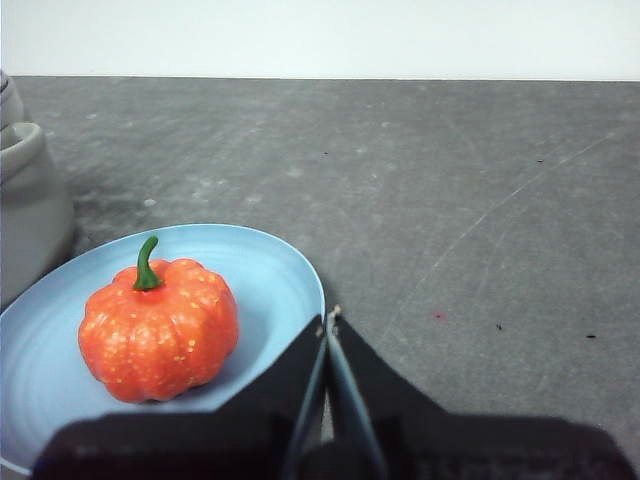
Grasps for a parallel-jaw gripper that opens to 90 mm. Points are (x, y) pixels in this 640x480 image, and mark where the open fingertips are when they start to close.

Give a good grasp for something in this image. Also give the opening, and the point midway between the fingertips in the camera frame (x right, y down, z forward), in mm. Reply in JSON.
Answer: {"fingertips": [[72, 339], [243, 310]], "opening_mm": 89, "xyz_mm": [-91, 46, 244]}

